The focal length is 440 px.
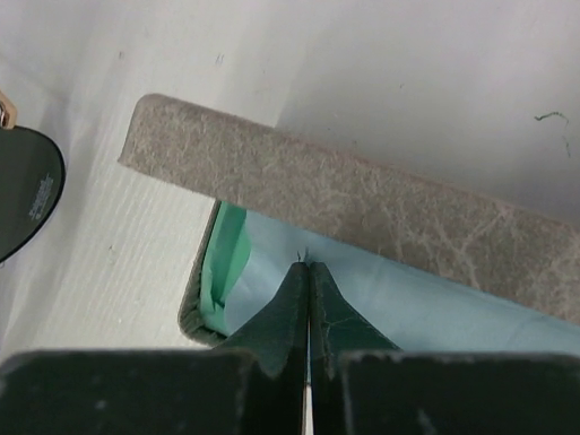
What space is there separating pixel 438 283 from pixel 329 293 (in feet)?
0.189

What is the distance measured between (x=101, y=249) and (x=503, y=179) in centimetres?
16.3

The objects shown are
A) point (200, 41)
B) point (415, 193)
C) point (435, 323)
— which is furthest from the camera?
point (200, 41)

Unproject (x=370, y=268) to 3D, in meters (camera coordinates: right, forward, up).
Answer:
(0.029, 0.156, -0.018)

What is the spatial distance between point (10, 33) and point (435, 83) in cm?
18.1

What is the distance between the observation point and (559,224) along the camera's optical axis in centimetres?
7.5

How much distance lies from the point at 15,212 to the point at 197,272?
0.075 m

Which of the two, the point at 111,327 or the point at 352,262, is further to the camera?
the point at 111,327

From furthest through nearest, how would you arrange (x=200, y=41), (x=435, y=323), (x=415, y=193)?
(x=200, y=41) → (x=435, y=323) → (x=415, y=193)

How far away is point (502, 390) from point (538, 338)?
0.440 feet

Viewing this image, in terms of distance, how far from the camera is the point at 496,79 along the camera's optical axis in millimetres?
152

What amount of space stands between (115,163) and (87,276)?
0.050 metres

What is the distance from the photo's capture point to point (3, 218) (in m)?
0.172

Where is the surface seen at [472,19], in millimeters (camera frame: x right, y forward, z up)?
(65, 153, 71)

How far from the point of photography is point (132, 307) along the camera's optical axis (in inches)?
7.46

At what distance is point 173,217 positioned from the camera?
18.3 centimetres

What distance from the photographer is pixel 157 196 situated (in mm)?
185

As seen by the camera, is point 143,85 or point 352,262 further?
point 143,85

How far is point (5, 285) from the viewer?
204mm

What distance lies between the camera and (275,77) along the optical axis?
0.171 meters

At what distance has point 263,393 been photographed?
0.140 ft

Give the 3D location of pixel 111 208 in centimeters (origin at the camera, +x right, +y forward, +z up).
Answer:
(-7.5, 19.0, 0.4)

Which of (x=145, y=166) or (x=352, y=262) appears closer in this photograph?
(x=145, y=166)
